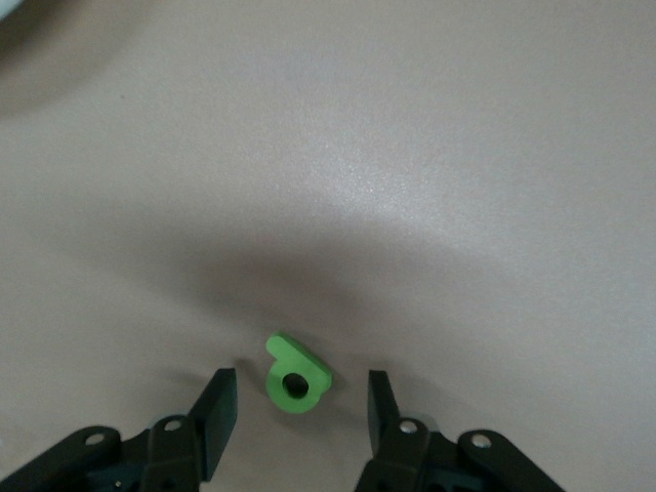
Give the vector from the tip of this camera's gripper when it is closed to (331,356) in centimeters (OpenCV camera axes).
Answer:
(1.1, -1.3, 0.9)

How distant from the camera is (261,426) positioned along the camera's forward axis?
175mm

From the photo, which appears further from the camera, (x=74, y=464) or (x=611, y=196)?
(x=611, y=196)

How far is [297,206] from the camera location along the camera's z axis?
16.8 cm

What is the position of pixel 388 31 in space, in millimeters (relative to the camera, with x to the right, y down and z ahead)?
(24, -89, 162)

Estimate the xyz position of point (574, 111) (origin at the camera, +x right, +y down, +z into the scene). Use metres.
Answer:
(0.102, -0.057, 0.164)

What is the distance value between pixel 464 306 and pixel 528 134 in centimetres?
7.7

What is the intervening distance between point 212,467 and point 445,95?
0.534 feet

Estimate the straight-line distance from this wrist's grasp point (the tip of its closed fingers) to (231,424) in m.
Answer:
0.03

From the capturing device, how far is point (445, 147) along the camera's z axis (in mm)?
165

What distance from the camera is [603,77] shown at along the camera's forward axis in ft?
0.53

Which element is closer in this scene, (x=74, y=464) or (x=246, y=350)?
(x=74, y=464)

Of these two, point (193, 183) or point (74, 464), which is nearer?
point (74, 464)

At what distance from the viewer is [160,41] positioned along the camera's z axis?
0.538ft

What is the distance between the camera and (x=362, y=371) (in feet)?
0.57

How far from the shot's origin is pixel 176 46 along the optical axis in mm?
164

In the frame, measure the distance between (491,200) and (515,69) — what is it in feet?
0.18

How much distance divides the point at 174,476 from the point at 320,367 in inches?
3.31

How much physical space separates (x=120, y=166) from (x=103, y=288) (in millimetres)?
53

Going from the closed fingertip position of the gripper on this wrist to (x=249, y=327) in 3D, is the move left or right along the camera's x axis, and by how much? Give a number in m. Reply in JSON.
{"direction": "left", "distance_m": 0.024}

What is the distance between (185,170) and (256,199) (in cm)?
3.3

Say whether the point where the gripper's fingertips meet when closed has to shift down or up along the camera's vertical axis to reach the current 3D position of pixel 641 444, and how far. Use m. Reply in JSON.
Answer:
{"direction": "down", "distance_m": 0.027}

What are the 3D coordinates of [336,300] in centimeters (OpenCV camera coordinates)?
(0.3, 2.3, 17.1)

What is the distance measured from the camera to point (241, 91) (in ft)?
0.54

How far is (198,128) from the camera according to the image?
16.6cm
